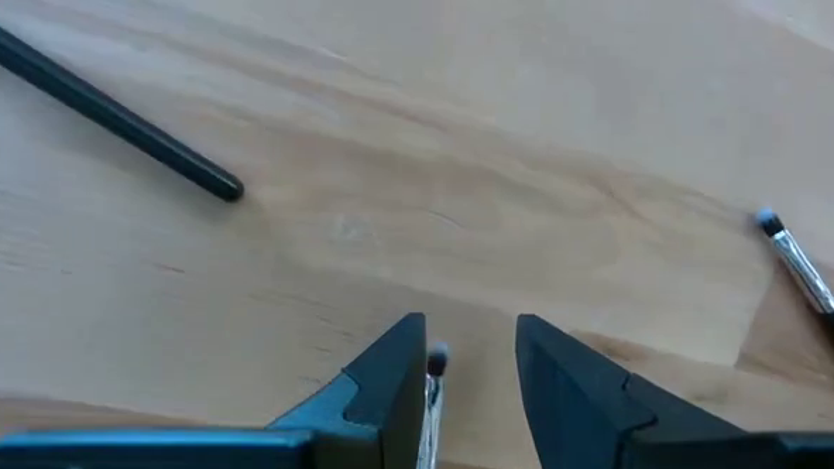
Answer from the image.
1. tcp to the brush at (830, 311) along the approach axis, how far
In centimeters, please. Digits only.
2.1
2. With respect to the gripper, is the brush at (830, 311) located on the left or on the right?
right
